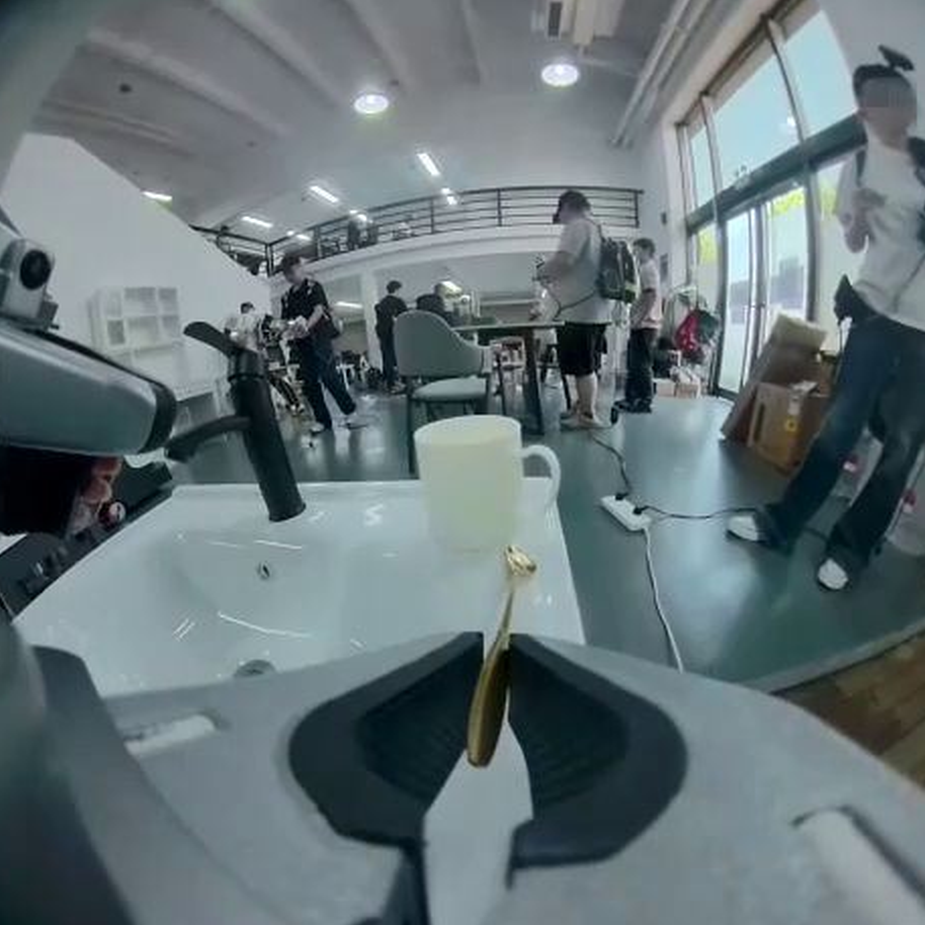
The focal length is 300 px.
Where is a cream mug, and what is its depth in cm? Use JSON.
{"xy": [470, 460], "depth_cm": 19.8}
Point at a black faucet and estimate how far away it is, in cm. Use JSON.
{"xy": [245, 373], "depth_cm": 23.6}
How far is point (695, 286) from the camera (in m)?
3.125
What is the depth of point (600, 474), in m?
1.500
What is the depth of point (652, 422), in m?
2.410
